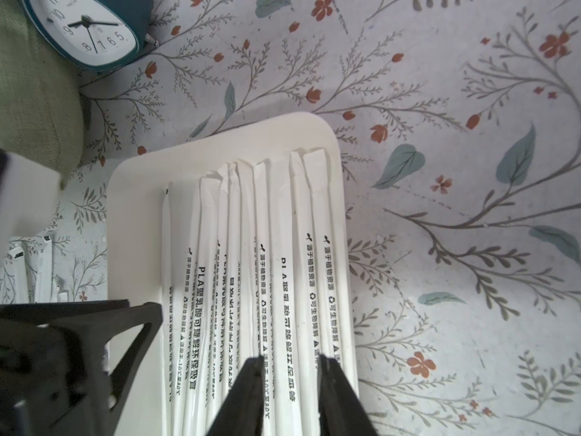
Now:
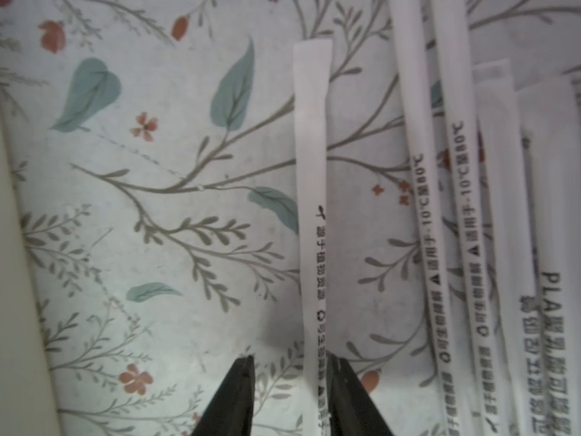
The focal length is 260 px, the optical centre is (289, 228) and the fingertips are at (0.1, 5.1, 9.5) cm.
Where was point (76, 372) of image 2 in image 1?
[372, 351]
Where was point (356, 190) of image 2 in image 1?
out of view
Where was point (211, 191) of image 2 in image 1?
[494, 228]
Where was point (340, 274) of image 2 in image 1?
out of view
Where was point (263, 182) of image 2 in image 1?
[543, 222]
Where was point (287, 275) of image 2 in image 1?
[567, 295]
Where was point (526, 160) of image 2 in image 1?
out of view
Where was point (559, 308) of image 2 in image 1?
out of view
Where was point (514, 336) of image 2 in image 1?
out of view
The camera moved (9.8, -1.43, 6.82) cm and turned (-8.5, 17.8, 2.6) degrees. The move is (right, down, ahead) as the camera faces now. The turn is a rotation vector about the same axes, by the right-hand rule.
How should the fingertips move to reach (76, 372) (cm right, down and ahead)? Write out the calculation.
Same point in image 1: (372, 351)
Lens distortion: small
With the camera's turn undone = (372, 351) rotated by (8.5, -17.8, -2.6) degrees = (290, 300)
Disparity in x = 290 - 76 = 214 px
Pixels from centre = 290 - 289 = 1 px
Depth = (focal length × move right - pixels from centre × move ahead) / disparity = (260 × 9.8 - 1 × 6.82) / 214 = (2548 - 6.82) / 214 = 2541.18 / 214 = 11.9 cm
Right of the camera ≈ -9.8 cm
Down from the camera ≈ 6.2 cm
From the fingertips = (right, down, depth) - fingertips = (-9.8, 6.2, 11.9) - (0.1, 5.1, 9.5) = (-9.9, 1.1, 2.4) cm
Between the fingers? no
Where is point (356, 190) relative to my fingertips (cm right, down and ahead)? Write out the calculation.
Same point in image 1: out of view, so can't triangulate
Depth by eye ≈ 10.2 cm
Right of the camera = (x - centre x) × depth / focal length = (356 - 289) × 10.2 / 260 = 2.6 cm
Down from the camera = (y - centre y) × depth / focal length = (190 - 228) × 10.2 / 260 = -1.5 cm
From the fingertips = (right, down, depth) - fingertips = (2.6, -1.5, 10.2) - (0.1, 5.1, 9.5) = (2.5, -6.6, 0.7) cm
Between the fingers? no
